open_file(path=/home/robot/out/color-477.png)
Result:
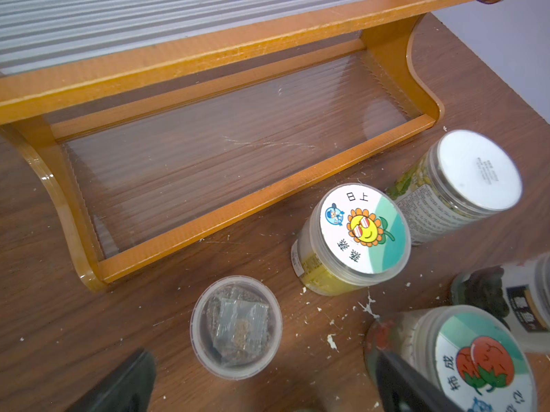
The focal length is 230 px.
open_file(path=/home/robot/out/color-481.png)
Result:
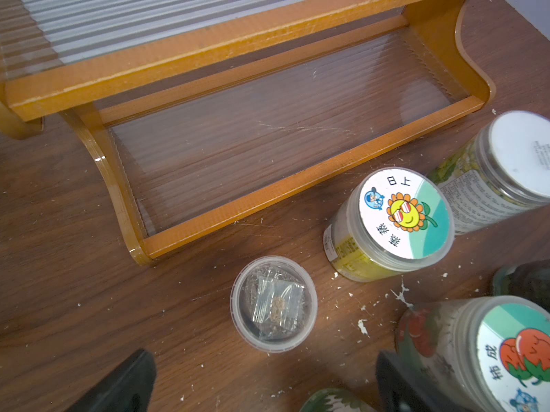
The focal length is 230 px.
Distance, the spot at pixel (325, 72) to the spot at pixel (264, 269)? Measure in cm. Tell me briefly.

Roughly 31.2 centimetres in a straight line.

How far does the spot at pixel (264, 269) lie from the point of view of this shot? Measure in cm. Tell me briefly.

Somewhere near 18.7 centimetres.

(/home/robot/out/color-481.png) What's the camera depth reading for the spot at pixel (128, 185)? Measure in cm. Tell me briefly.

Looks like 25.7 centimetres.

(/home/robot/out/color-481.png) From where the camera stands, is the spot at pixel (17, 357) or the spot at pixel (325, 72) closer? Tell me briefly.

Should be the spot at pixel (17, 357).

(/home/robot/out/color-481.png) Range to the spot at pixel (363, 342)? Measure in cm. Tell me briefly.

23.5 centimetres.

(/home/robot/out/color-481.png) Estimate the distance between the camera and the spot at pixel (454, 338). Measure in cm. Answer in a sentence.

It's 17.4 centimetres away.

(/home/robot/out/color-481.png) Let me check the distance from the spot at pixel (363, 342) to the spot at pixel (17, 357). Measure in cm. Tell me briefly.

Approximately 33.1 centimetres.

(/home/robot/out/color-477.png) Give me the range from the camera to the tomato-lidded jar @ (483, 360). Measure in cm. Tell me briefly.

Maybe 16.8 centimetres.

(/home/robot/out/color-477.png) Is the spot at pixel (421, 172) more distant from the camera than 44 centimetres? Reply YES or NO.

NO

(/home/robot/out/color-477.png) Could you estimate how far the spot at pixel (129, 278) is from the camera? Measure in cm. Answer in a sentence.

It's 22.3 centimetres away.

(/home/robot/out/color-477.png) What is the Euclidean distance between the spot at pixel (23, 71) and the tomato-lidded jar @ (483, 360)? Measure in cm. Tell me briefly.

Just about 33.1 centimetres.

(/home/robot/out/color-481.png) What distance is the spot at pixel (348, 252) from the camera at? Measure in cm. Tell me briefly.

Around 22.0 centimetres.

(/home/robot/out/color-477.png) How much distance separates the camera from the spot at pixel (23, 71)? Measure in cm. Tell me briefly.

11.7 centimetres, roughly.

